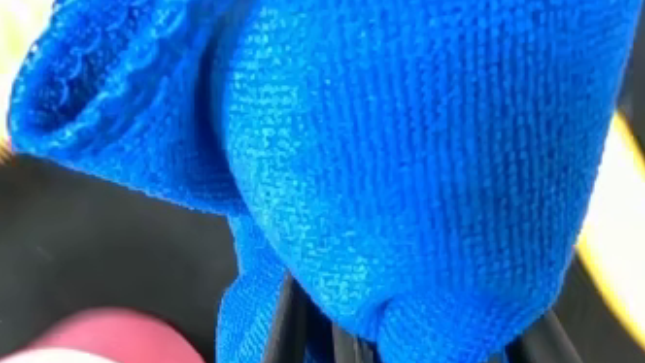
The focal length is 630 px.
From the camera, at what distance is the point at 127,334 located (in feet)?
0.820

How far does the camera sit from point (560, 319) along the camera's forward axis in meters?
0.262

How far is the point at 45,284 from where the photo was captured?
0.269m

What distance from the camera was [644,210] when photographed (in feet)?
0.755

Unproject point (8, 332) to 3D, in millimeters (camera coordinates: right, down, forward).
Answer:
(-137, 67, 273)

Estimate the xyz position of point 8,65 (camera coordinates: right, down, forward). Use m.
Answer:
(-0.120, -0.044, 0.247)

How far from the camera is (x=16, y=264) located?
269 millimetres

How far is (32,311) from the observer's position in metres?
0.271

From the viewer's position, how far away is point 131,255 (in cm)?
26.6

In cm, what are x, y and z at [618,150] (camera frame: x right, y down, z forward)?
(10.9, -1.1, 22.9)

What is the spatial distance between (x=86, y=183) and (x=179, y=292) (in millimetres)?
59

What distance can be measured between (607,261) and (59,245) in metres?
0.221

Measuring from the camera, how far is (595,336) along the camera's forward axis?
0.858ft

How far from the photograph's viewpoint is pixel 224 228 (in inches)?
10.35
